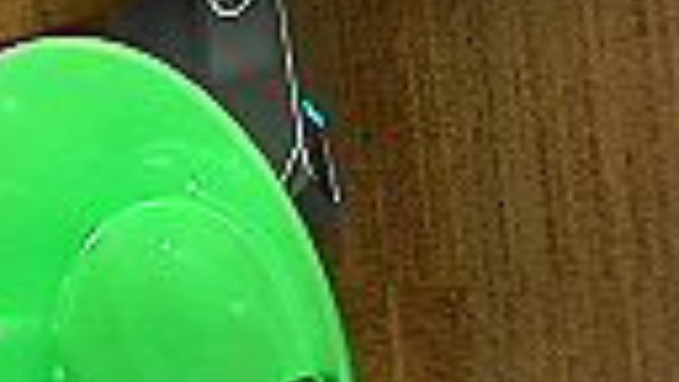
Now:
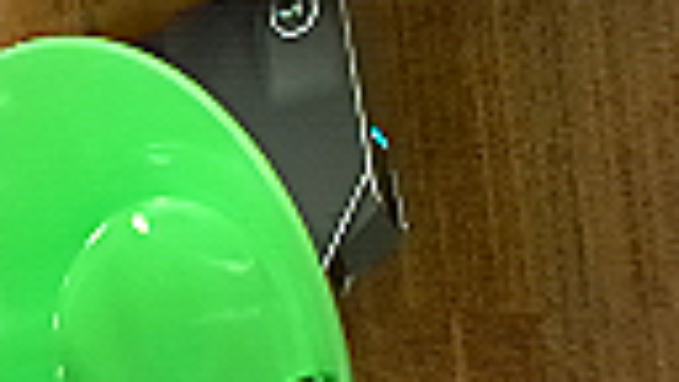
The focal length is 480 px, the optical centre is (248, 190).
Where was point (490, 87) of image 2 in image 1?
[422, 73]
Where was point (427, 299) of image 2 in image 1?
[364, 274]
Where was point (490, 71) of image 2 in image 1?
[422, 58]
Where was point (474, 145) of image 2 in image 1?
[408, 129]
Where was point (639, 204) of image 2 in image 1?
[554, 181]
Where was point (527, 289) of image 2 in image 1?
[455, 262]
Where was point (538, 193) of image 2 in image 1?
[465, 172]
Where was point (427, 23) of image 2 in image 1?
[364, 12]
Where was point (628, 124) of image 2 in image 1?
[543, 108]
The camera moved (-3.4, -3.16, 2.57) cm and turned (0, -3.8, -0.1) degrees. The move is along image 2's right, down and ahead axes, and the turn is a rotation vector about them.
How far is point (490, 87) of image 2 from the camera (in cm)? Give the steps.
Same point in image 1: (422, 73)
Lens distortion: small
Corrected for the turn = (422, 73) rotated by (0, 3.8, 0.1) degrees = (459, 70)
Parallax in x = 459 - 490 = -31 px
Pixels from centre = 459 - 248 = 211 px
Depth = (focal length * move right - pixels from centre * move ahead) / parallax = (480 * (-3.4) - 211 * 2.57) / (-31) = (-1632 - 542.27) / (-31) = -2174.27 / (-31) = 70.1 cm
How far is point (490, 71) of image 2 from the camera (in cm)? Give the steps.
Same point in image 1: (422, 58)
Lens distortion: small
Corrected for the turn = (422, 58) rotated by (0, 3.8, 0.1) degrees = (459, 55)
Parallax in x = 459 - 490 = -31 px
Pixels from centre = 459 - 248 = 211 px
Depth = (focal length * move right - pixels from centre * move ahead) / parallax = (480 * (-3.4) - 211 * 2.57) / (-31) = (-1632 - 542.27) / (-31) = -2174.27 / (-31) = 70.1 cm
